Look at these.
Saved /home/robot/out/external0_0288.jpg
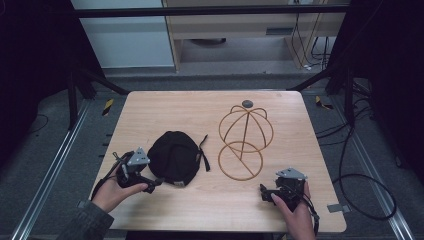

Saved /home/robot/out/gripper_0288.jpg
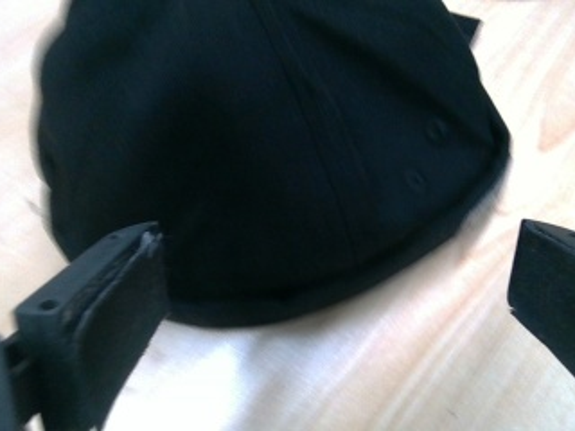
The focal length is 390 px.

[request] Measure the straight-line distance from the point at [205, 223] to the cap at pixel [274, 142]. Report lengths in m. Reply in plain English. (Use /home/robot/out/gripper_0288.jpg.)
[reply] roughly 0.037 m
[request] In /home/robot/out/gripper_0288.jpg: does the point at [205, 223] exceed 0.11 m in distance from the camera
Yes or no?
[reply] yes
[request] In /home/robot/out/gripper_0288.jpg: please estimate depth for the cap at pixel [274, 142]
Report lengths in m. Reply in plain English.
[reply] 0.131 m, roughly.
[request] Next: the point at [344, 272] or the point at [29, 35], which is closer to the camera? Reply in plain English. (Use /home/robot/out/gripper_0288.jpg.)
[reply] The closer one is the point at [344, 272].
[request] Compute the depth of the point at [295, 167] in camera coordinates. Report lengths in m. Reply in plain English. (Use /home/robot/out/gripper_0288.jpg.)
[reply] Around 0.134 m.
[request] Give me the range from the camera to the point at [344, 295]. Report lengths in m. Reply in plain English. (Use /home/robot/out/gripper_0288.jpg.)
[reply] Its depth is about 0.155 m.
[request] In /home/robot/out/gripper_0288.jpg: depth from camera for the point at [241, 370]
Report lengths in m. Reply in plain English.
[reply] 0.157 m or so.
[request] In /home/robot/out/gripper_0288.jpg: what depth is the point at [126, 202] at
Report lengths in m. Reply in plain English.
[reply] The depth is 0.132 m.
